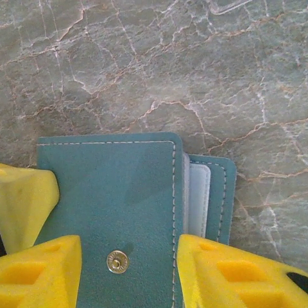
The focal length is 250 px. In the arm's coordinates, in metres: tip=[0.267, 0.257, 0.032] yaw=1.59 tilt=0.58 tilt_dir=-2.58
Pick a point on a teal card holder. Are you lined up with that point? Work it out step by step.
Teal card holder: at (114, 193)
Where the gripper would land: (134, 241)
Gap right in the image ≈ -0.009 m
Gap up in the image ≈ 0.018 m
Image right, in the arm's axes = (cos(yaw), sin(yaw)) = (cos(1.59), sin(1.59)) = (-0.019, 1.000)
Image up, in the arm's axes = (-sin(yaw), cos(yaw)) = (-1.000, -0.019)
Move = gap right × image right + gap up × image up = -0.009 × (-0.019, 1.000) + 0.018 × (-1.000, -0.019) = (-0.018, -0.009) m
Goal = tip + move = (0.267, 0.257) + (-0.018, -0.009) = (0.249, 0.248) m
Distance to move = √((-0.018)² + (-0.009)²) = 0.02012 m
Lined up (within 0.02 m)? 0.02012 ≥ 0.02, so no
